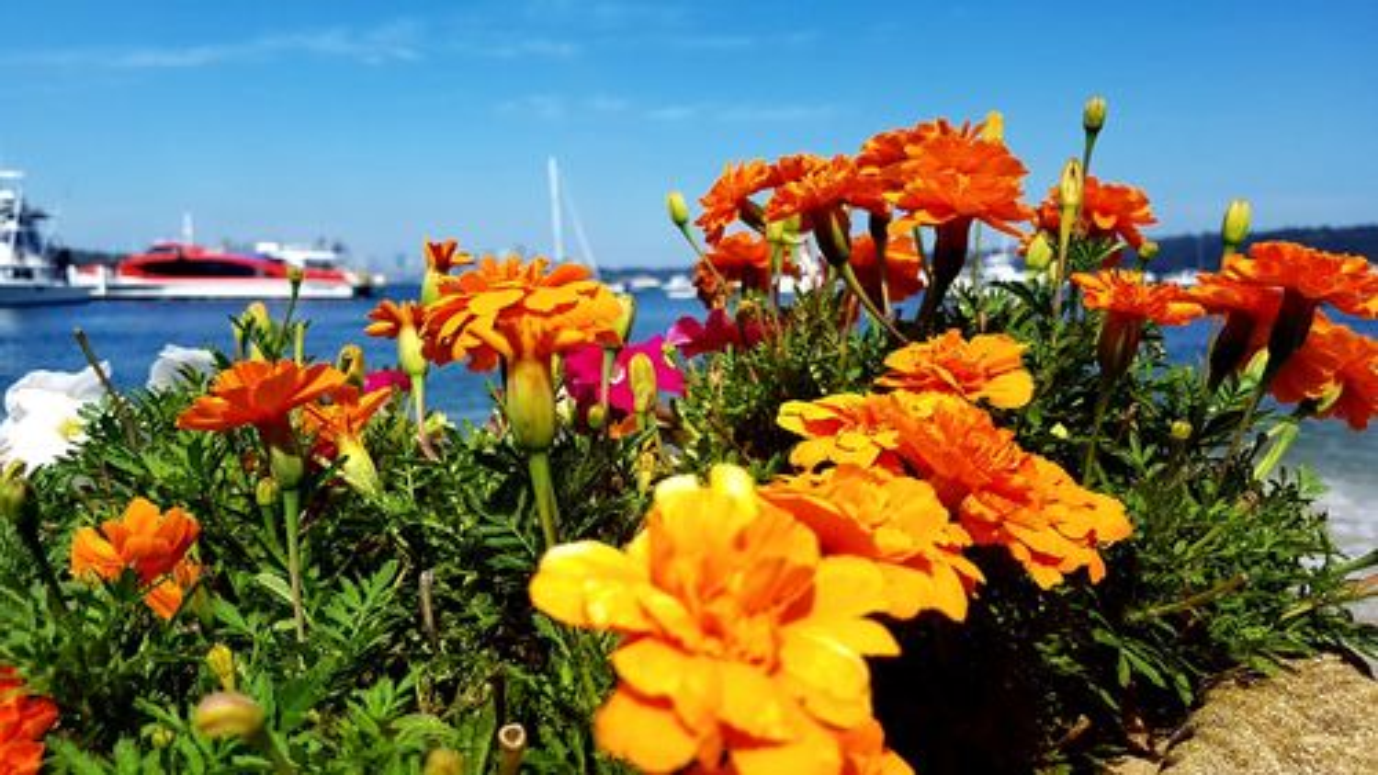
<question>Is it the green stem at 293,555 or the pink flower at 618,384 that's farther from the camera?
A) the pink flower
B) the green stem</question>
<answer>A)</answer>
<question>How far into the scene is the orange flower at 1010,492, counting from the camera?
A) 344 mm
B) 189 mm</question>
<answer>A)</answer>
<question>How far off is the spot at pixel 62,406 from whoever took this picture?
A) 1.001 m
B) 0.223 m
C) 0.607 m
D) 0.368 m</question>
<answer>C)</answer>
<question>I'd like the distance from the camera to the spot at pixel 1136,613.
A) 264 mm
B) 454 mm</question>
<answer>B)</answer>
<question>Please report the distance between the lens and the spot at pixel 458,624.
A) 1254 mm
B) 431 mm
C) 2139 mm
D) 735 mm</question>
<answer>B)</answer>
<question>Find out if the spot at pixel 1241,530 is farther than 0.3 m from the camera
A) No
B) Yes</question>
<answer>B)</answer>
